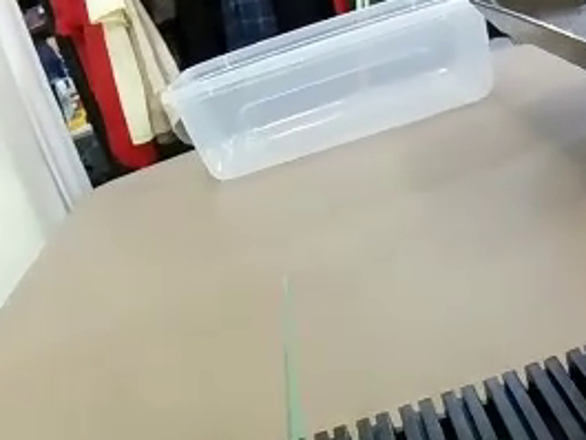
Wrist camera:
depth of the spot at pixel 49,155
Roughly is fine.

The camera is 2.19 m from the spot at pixel 49,155.

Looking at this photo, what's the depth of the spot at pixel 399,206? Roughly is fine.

I'd say 0.54 m.

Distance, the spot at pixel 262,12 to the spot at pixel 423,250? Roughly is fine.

1.53 m or so.

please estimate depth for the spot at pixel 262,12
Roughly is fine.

1.88 m.

